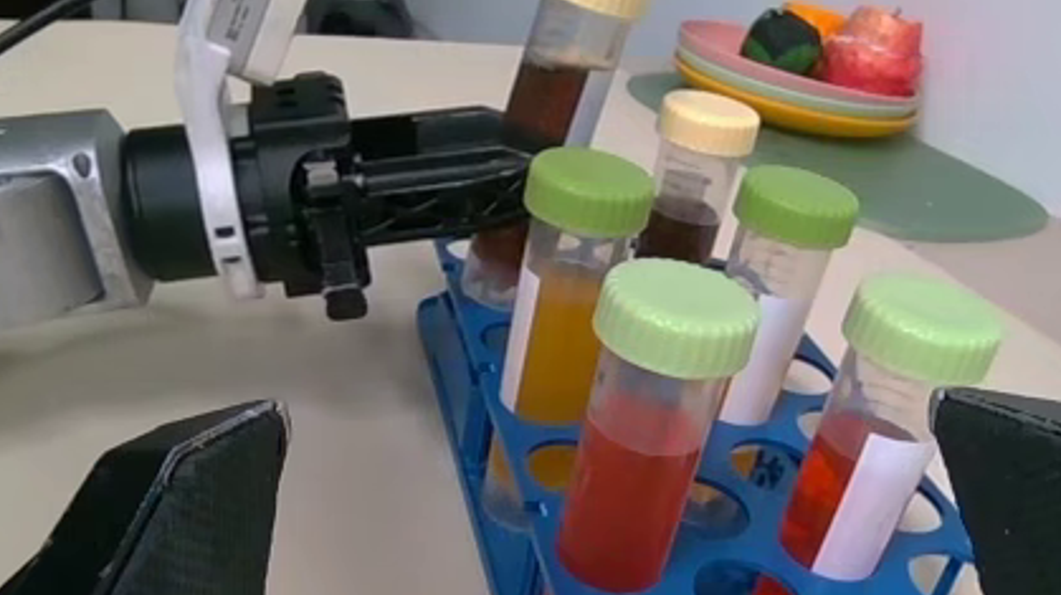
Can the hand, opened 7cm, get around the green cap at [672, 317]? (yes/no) yes
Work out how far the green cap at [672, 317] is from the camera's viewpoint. 19.5cm
